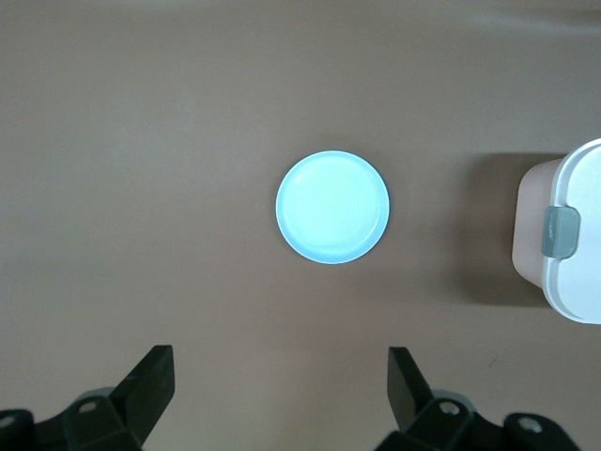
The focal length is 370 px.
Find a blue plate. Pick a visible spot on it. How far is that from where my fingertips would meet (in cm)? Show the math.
Where the fingertips would meet: pixel (280, 367), depth ≈ 16.4 cm
Blue plate: pixel (333, 206), depth ≈ 60.7 cm
Forward = object depth - fingertip depth = 60.7 - 16.4 = 44.3 cm
Right of the fingertips ≈ 6.1 cm
Down from the fingertips ≈ -10.1 cm
Straight-line distance = sqrt(forward^2 + right^2 + down^2) = sqrt(44.3^2 + 6.1^2 + (-10.1)^2) = 45.8 cm
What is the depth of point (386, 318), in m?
0.63
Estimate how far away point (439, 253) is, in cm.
61.6
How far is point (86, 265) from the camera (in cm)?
64.5
